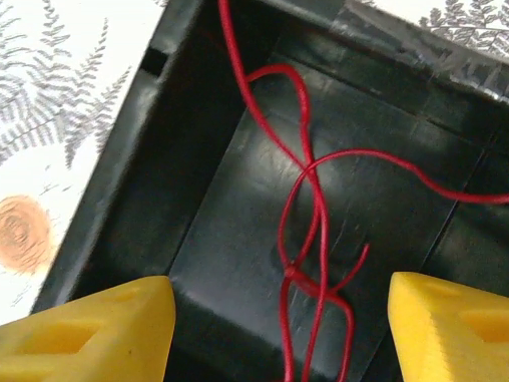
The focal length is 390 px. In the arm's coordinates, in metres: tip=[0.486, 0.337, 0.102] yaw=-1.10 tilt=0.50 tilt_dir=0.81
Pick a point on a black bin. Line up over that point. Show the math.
Black bin: at (144, 154)
Spot straight below the gripper: (310, 230)
Error right in the picture ≈ -0.040 m
Error up in the picture ≈ 0.032 m
Picture right, in the arm's axes = (cos(yaw), sin(yaw)) = (cos(-1.10), sin(-1.10)) = (0.454, -0.891)
Picture up, in the arm's axes = (-sin(yaw), cos(yaw)) = (0.891, 0.454)
Move = error right × picture right + error up × picture up = -0.040 × (0.454, -0.891) + 0.032 × (0.891, 0.454) = (0.010, 0.050) m
Target = tip + move = (0.486, 0.337) + (0.010, 0.050) = (0.496, 0.387) m
Distance to move = √(0.010² + 0.050²) = 0.051 m
Already lined up (within 0.02 m)? 0.051 ≥ 0.02, so no
